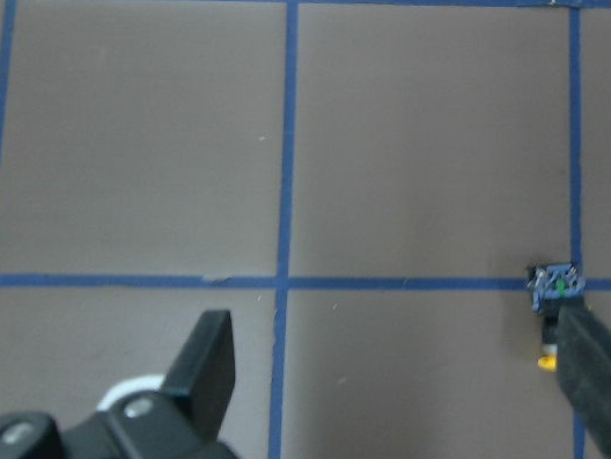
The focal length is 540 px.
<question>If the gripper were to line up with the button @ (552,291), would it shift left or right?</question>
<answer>right</answer>
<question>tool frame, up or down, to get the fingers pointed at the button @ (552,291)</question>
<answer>down</answer>
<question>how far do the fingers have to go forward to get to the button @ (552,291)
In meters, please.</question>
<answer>0.253</answer>
